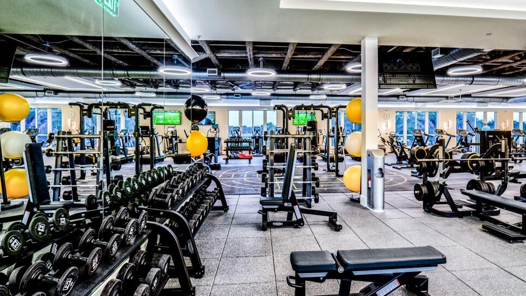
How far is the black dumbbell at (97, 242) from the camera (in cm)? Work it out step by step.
Endpoints: (79, 240), (118, 247)
Real size ≈ 28.3 cm
Apparent size = √((118 - 79)² + (247 - 240)²) = 40 px
Focal length ≈ 270 px
Depth = focal length · real size / apparent size = 270 · 28.3 / 40 = 191.0 cm
